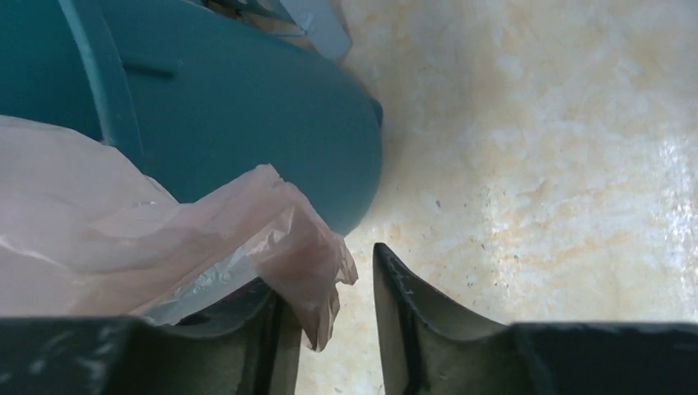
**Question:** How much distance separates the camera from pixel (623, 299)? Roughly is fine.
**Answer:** 28 cm

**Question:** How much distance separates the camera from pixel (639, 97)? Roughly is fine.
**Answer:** 25 cm

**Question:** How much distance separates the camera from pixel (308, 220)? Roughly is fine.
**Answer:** 10 cm

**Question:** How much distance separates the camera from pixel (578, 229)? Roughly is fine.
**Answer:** 29 cm

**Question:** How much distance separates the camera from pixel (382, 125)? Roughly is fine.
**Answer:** 36 cm

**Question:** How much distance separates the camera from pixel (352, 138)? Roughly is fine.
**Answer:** 28 cm

